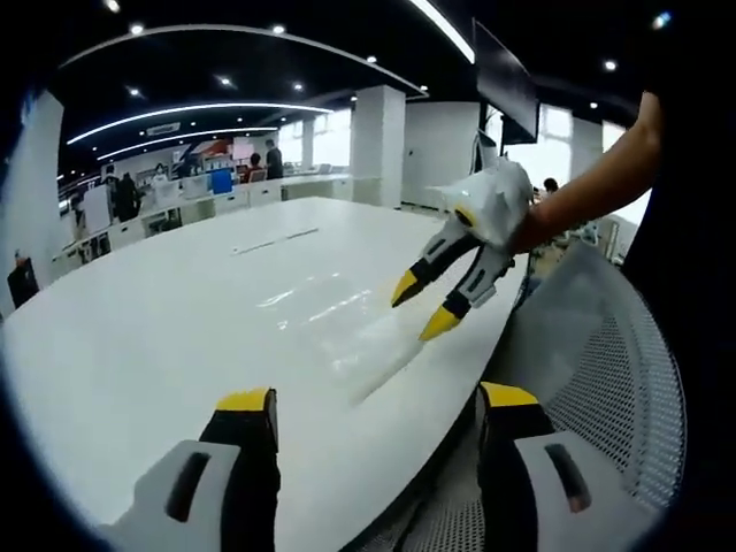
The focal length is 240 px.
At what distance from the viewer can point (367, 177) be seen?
384.3 centimetres

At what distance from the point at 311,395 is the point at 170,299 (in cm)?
36.5

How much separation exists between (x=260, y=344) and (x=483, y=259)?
0.287m

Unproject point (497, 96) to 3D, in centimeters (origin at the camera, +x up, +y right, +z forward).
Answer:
(69.3, 46.8, 65.1)

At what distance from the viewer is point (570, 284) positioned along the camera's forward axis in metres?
0.239

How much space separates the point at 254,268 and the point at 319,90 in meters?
5.386

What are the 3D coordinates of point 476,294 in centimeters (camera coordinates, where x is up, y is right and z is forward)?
(-1.9, 10.9, 24.6)

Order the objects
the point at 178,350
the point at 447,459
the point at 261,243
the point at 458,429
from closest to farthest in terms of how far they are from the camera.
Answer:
the point at 447,459 → the point at 458,429 → the point at 178,350 → the point at 261,243

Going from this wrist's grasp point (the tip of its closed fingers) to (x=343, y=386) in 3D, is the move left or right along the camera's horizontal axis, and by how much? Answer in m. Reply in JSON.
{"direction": "left", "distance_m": 0.031}

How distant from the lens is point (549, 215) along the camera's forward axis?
0.719 feet

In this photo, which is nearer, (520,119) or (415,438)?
(415,438)

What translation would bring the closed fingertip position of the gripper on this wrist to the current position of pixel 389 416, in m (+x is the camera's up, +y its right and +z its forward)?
(-0.082, 0.016, 0.079)

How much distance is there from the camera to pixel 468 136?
13.177ft

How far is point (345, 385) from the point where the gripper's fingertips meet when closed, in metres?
0.132

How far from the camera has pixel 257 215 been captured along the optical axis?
0.970m

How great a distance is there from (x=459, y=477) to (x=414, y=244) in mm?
566

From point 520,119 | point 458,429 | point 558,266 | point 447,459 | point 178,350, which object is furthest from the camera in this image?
point 520,119

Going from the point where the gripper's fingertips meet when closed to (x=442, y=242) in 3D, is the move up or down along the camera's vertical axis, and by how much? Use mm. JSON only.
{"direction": "up", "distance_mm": 91}

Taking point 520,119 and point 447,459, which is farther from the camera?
point 520,119

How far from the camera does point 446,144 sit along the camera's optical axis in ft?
14.230

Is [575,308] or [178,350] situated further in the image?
[178,350]

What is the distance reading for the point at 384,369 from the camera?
260mm

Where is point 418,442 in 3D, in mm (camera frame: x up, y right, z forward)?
(-146, 38, 177)

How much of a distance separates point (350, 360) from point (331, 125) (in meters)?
5.983

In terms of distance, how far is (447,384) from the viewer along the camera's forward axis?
0.238 metres

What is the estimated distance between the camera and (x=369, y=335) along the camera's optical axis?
0.313 metres

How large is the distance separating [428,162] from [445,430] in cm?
530.8
